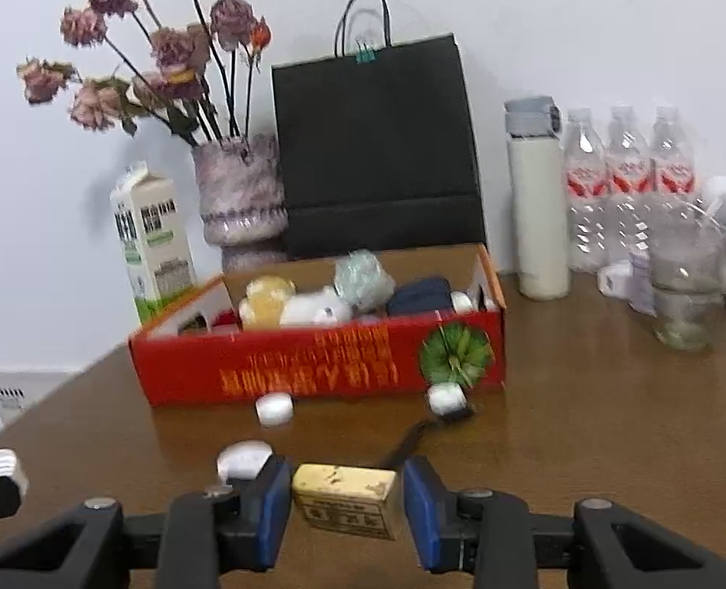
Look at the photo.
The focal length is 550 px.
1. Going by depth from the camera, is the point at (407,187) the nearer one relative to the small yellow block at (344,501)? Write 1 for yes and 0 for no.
0
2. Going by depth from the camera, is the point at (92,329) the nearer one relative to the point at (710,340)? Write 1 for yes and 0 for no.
0
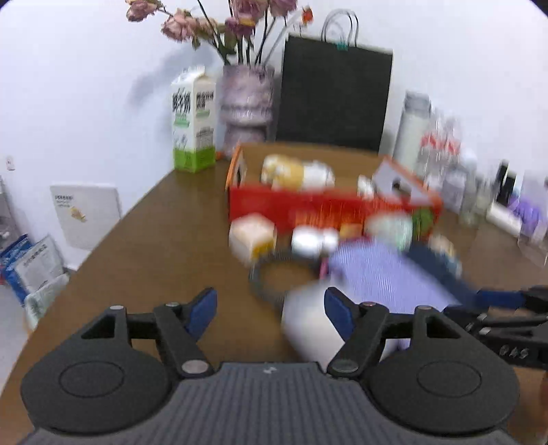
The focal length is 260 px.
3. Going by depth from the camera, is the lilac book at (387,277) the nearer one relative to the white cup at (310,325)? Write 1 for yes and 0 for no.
0
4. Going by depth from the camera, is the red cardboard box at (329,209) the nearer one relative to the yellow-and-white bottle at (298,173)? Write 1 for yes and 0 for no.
1
